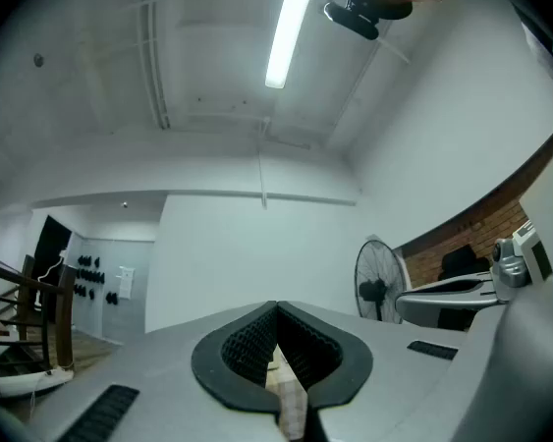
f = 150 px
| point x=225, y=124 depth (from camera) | 199 centimetres |
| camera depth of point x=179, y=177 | 143 centimetres |
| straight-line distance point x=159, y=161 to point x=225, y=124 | 112 centimetres |
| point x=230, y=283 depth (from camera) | 112 centimetres |
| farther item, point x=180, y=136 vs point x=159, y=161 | point x=180, y=136 |
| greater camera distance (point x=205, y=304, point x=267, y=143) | point x=267, y=143 |
